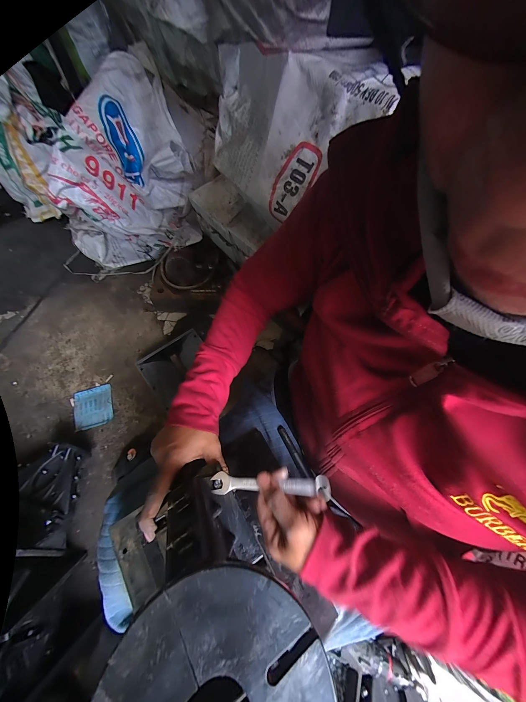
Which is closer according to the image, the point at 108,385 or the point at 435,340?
the point at 435,340

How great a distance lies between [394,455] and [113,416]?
87.9 centimetres

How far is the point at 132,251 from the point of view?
1.03 metres

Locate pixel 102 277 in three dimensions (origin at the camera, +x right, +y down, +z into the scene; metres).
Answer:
(-0.732, -0.336, 1.070)

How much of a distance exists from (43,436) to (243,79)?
111.9 cm

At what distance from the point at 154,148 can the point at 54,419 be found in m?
0.93

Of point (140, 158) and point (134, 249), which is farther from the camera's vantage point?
point (134, 249)

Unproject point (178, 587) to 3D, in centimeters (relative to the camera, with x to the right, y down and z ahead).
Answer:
(-4.6, 13.0, 12.9)

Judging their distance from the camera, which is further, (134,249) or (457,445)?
(134,249)

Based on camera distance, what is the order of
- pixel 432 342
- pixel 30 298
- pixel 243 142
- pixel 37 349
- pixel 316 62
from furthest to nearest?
pixel 30 298 → pixel 37 349 → pixel 243 142 → pixel 316 62 → pixel 432 342

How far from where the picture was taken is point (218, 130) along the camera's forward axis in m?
0.53

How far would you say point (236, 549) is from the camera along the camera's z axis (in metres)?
0.25

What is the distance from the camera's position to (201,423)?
31.6 centimetres

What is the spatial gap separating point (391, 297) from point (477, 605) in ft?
0.91

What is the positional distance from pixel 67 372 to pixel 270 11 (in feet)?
3.52

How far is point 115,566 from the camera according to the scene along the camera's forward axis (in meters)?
0.30

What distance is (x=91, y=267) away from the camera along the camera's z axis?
3.511ft

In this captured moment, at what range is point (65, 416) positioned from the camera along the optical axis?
0.79m

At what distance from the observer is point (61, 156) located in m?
0.65

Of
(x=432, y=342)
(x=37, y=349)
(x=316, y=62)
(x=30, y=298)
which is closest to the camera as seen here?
(x=432, y=342)

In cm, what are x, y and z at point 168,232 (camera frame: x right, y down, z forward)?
(-35.2, -44.1, 87.4)

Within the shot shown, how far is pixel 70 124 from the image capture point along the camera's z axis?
2.051 ft

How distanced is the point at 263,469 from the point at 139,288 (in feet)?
3.19
